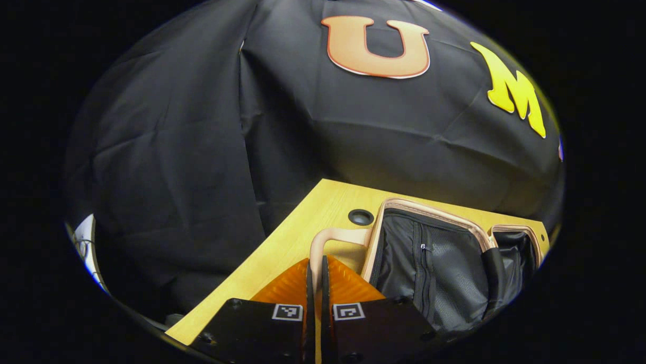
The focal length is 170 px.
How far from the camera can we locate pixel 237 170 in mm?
416

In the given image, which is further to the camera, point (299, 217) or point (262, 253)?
point (299, 217)

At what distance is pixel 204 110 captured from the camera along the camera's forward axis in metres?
0.310

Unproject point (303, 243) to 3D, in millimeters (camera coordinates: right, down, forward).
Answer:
(-27, 100, 226)

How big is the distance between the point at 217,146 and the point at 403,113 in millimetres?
459

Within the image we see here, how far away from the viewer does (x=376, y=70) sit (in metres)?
0.291

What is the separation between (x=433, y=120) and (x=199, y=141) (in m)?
0.556

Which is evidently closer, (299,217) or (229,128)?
(299,217)

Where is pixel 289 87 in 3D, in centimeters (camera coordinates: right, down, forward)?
(-8.3, -27.4, 35.9)

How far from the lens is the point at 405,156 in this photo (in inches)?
14.09

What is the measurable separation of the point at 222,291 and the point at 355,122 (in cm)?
42.6

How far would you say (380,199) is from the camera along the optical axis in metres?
0.379

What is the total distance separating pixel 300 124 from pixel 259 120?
0.413ft

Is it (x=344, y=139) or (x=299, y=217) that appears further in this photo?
(x=344, y=139)

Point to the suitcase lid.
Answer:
(427, 265)

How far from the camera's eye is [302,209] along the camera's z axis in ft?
1.012

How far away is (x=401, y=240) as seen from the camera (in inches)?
7.78

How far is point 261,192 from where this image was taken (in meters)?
0.535
